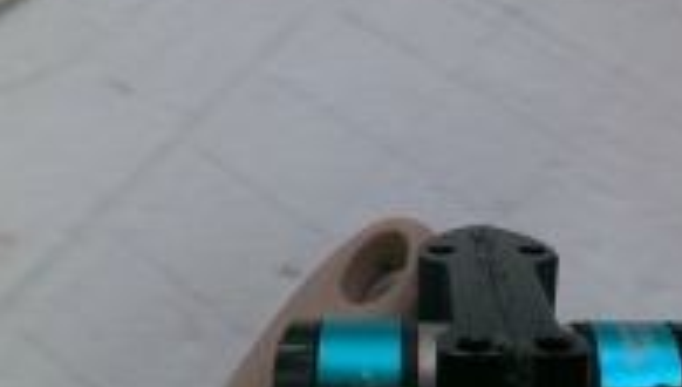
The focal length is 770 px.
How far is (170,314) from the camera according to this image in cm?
11.5

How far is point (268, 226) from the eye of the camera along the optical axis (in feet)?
0.401

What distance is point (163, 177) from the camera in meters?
0.128

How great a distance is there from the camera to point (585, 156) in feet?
0.418

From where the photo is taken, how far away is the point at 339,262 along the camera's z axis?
4.37 inches

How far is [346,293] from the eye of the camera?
105 millimetres

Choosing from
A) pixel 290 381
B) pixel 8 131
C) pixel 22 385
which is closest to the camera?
pixel 290 381

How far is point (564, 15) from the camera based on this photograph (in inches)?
5.68

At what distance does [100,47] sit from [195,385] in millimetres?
67

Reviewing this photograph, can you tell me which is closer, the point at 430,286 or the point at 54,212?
the point at 430,286

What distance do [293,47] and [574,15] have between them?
0.174 ft

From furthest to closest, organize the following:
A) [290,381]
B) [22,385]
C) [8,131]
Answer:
1. [8,131]
2. [22,385]
3. [290,381]

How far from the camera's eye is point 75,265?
120 millimetres

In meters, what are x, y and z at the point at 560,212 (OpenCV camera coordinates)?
(0.036, 0.003, 0.122)

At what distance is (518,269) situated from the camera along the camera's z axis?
88mm

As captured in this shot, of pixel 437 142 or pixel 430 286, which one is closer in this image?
pixel 430 286

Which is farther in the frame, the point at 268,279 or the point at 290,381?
the point at 268,279

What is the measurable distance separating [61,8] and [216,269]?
0.206ft

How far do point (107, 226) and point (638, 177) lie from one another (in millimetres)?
87

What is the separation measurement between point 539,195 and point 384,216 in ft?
0.085

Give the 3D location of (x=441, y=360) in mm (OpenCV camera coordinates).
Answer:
(9, 16, 70)

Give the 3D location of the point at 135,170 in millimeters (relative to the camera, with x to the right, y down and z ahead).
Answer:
(-33, -3, 129)
